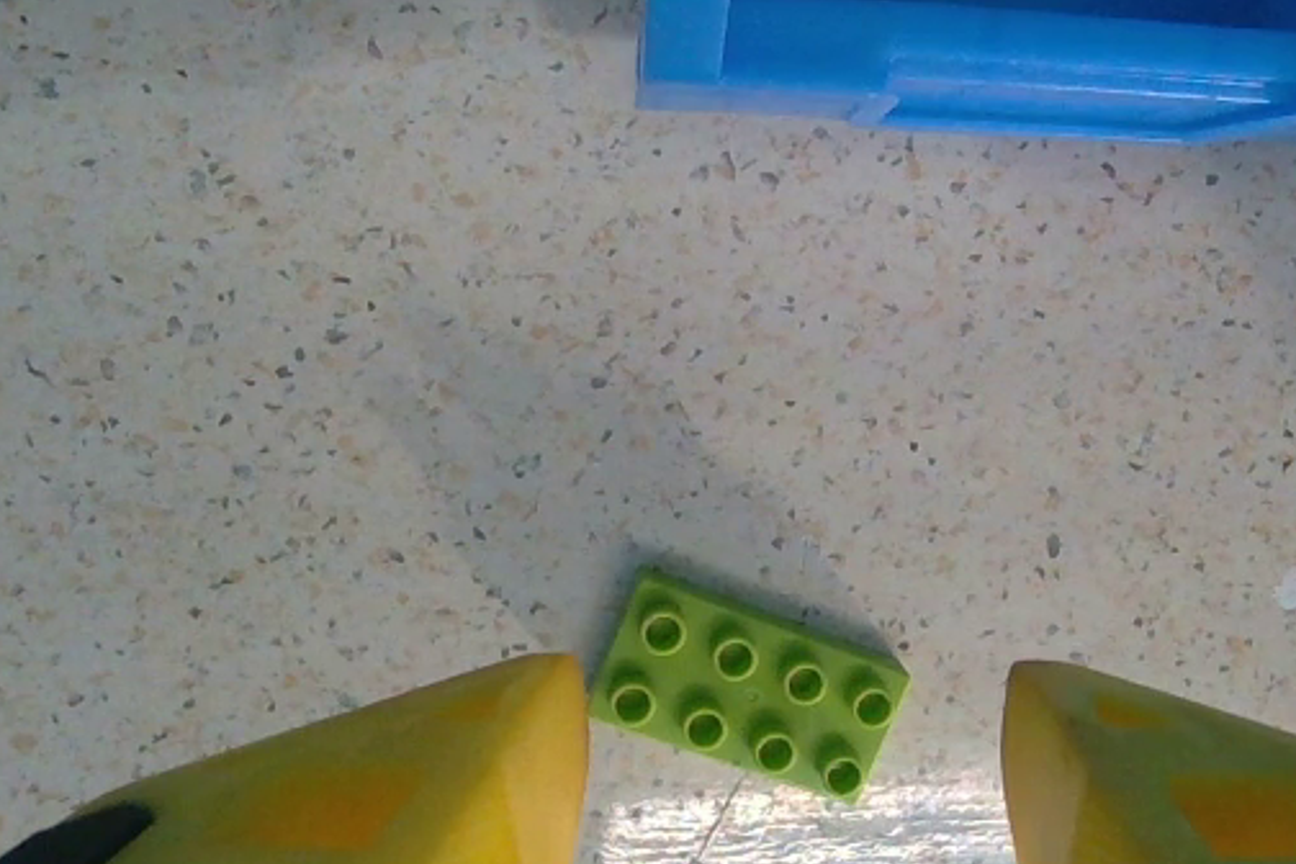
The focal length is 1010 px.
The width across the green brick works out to 32 mm.
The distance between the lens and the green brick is 209 mm.
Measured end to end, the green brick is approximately 61 mm.
